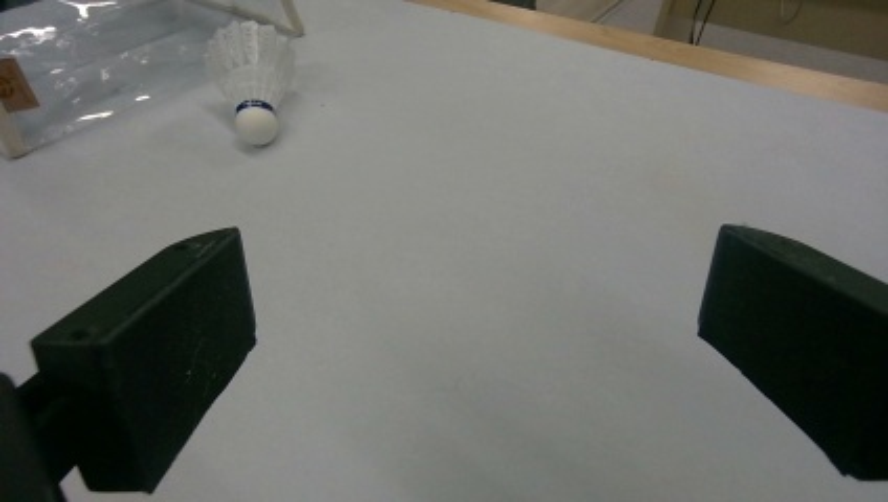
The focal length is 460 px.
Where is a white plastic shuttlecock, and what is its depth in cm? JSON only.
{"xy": [250, 57], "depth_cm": 30.3}
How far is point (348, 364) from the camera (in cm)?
19.5
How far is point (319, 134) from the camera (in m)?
0.315
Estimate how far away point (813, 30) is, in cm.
121.5
